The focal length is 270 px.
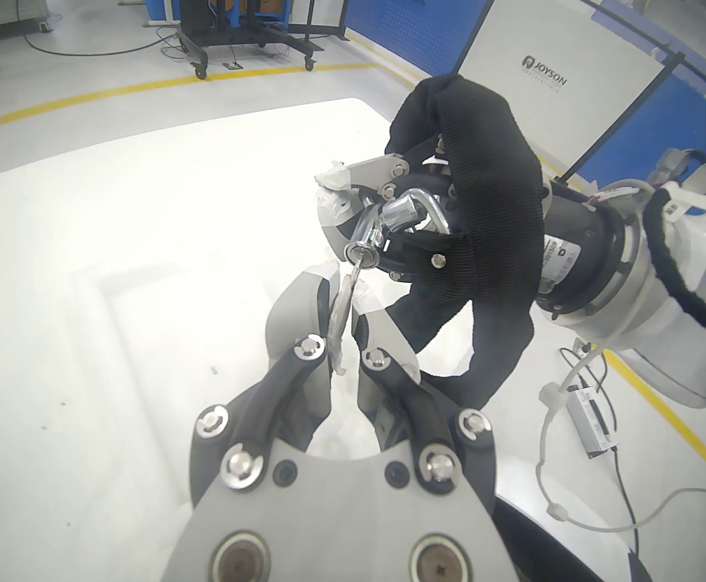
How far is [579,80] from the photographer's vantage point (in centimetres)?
177.6

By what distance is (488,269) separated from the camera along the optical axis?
0.381 feet

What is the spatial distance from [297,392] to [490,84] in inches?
121.91

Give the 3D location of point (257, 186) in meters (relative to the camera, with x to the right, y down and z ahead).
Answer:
(-0.140, -0.172, 0.430)

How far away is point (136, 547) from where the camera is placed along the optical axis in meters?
0.19

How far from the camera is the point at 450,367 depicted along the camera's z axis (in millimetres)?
367

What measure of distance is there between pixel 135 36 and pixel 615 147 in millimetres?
3910

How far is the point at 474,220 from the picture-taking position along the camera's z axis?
115mm

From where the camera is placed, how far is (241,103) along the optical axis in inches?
67.39

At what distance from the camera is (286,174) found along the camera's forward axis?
1.518 feet

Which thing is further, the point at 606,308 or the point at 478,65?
the point at 478,65

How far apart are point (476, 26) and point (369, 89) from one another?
3.273ft

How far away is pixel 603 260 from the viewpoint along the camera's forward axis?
120mm

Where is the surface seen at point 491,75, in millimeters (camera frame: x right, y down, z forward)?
(1286, -1871, 2159)

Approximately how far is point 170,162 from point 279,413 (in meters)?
0.47

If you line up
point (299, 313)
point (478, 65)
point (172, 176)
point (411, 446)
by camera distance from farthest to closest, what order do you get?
point (478, 65), point (172, 176), point (299, 313), point (411, 446)

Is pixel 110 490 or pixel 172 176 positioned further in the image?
pixel 172 176

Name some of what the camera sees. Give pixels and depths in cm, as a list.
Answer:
- small box (590, 419): 102.5 cm
- keyhole (361, 256): 13.5 cm
- silver key (341, 311): 12.5 cm
- black fabric strap (480, 182): 11.1 cm
- chrome lock (394, 215): 13.2 cm
